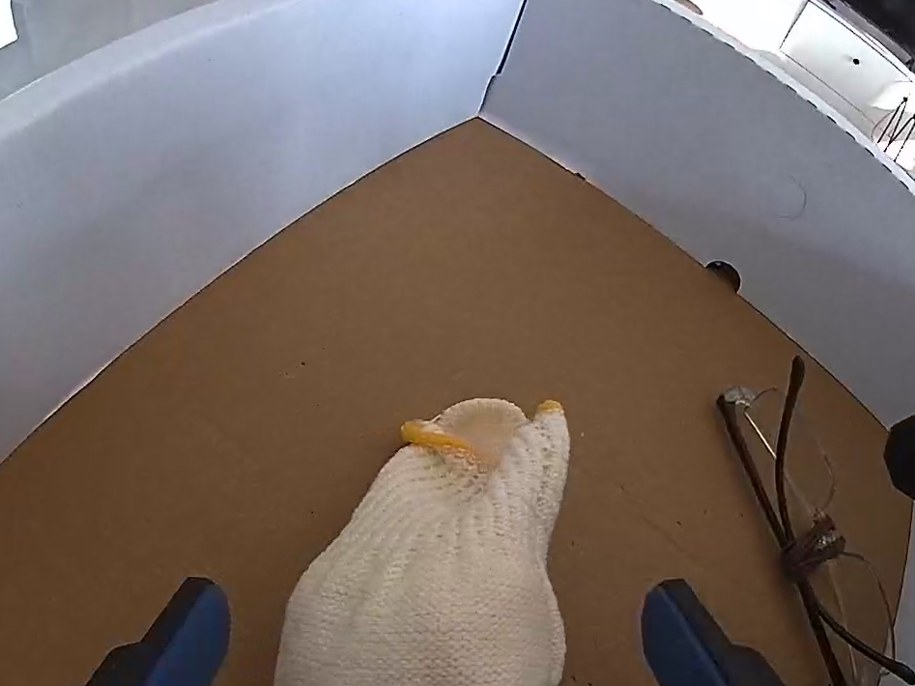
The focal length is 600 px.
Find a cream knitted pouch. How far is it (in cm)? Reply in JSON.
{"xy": [420, 657], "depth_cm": 10.2}
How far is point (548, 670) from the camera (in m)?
0.11
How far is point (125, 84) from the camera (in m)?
0.11
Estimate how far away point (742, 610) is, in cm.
16.9
